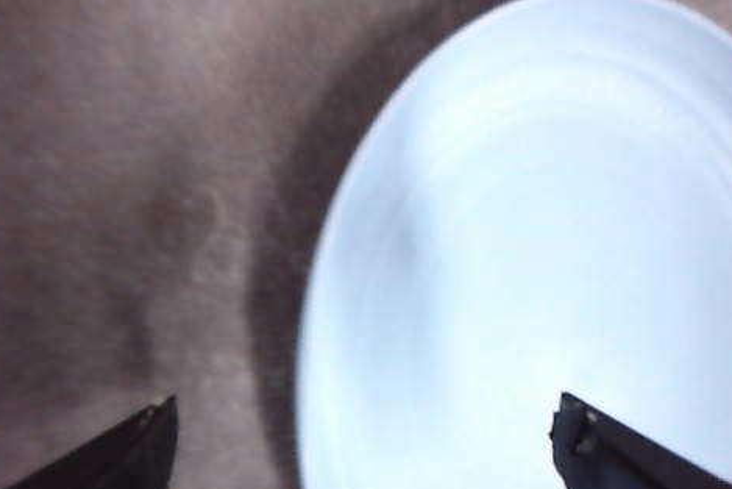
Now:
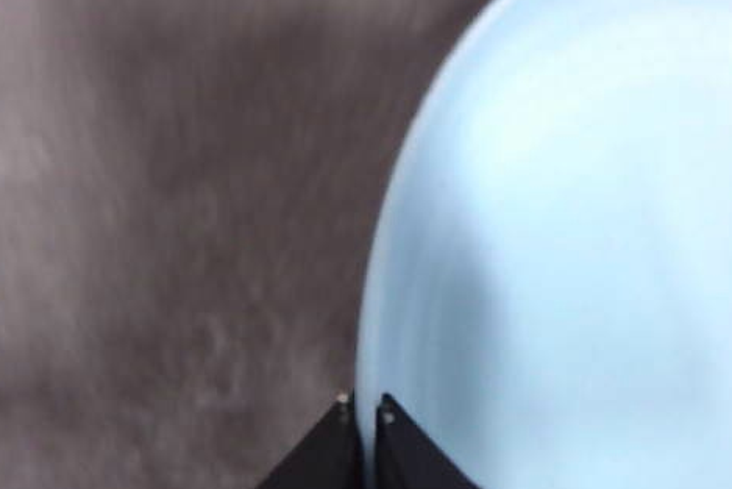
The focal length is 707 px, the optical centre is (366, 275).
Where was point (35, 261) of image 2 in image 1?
[8, 101]
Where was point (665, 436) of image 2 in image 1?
[581, 351]
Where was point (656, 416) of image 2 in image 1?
[576, 334]
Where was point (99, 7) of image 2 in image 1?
out of view
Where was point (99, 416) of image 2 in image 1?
[78, 287]
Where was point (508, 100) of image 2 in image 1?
[516, 39]
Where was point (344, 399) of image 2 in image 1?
on the gripper
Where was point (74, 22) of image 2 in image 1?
out of view
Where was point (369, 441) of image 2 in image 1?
on the gripper
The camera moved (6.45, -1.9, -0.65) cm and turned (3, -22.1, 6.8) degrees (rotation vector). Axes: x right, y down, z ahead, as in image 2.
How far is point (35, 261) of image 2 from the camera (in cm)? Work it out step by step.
Match in image 1: (8, 101)
Lens distortion: small
Without the rotation = (8, 101) rotated by (-3, 22.1, -6.8) degrees = (295, 180)
Disparity in x = 295 - 35 = 260 px
Pixels from centre = 295 - 366 = -71 px
Depth = (focal length * move right - pixels from centre * move ahead) / disparity = (707 * 6.45 - (-71) * (-0.65)) / 260 = (4560.15 - 46.15) / 260 = 4514 / 260 = 17.4 cm
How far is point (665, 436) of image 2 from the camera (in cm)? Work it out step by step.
Match in image 1: (581, 351)
Lens distortion: small
Without the rotation = (581, 351) rotated by (-3, 22.1, -6.8) degrees = (954, 360)
Disparity in x = 954 - 665 = 289 px
Pixels from centre = 954 - 366 = 588 px
Depth = (focal length * move right - pixels from centre * move ahead) / disparity = (707 * 6.45 - 588 * (-0.65)) / 289 = (4560.15 - (-382.2)) / 289 = 4942.35 / 289 = 17.1 cm
